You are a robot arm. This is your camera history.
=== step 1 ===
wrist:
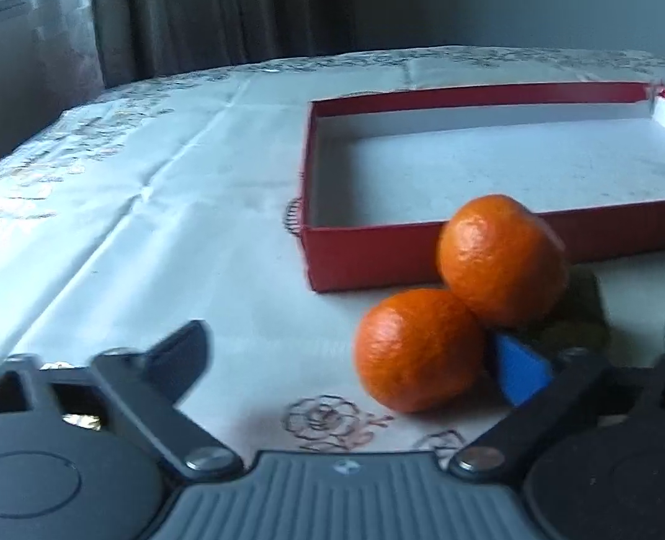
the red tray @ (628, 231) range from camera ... 19 centimetres
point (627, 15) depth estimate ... 87 centimetres
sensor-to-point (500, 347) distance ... 13 centimetres
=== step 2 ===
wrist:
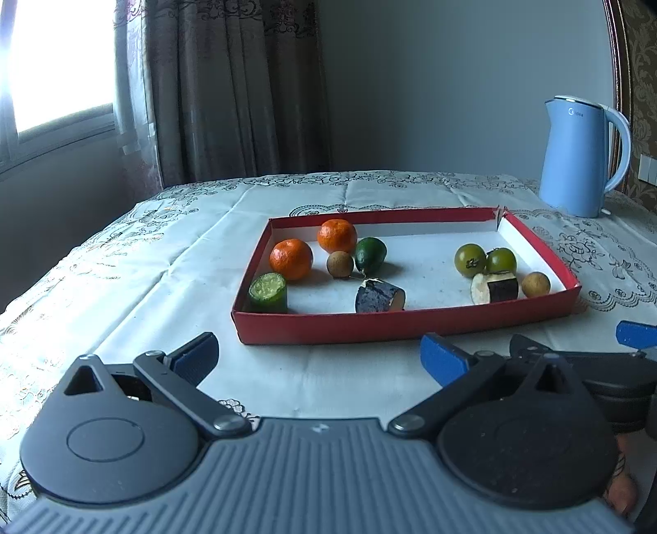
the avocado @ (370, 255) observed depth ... 30 centimetres
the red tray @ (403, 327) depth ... 22 centimetres
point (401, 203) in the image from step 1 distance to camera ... 27 centimetres
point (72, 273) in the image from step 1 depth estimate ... 24 centimetres
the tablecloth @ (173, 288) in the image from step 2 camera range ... 32 centimetres
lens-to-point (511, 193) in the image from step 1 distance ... 26 centimetres
